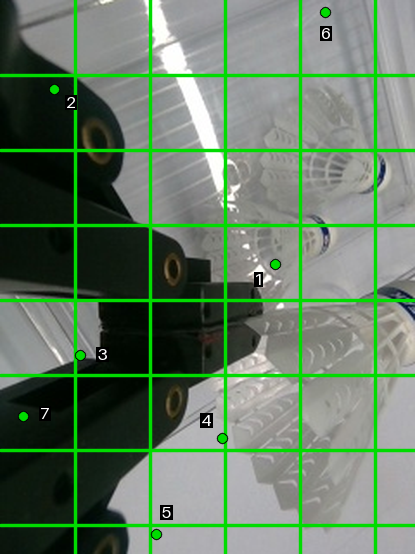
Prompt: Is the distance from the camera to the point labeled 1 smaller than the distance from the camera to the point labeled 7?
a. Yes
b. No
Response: b. No

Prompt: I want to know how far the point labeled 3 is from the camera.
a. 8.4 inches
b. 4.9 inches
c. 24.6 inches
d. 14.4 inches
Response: a. 8.4 inches

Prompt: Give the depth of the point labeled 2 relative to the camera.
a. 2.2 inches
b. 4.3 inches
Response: a. 2.2 inches

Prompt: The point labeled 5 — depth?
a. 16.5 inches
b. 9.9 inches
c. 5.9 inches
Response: b. 9.9 inches

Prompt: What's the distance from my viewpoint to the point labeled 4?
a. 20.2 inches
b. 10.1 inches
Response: b. 10.1 inches

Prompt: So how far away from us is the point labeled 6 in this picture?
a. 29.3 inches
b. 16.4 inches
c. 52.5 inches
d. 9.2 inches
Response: d. 9.2 inches

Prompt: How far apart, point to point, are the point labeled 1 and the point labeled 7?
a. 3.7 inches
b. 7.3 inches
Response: b. 7.3 inches

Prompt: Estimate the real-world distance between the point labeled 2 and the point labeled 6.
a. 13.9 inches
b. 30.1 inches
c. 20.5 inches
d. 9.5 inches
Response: d. 9.5 inches

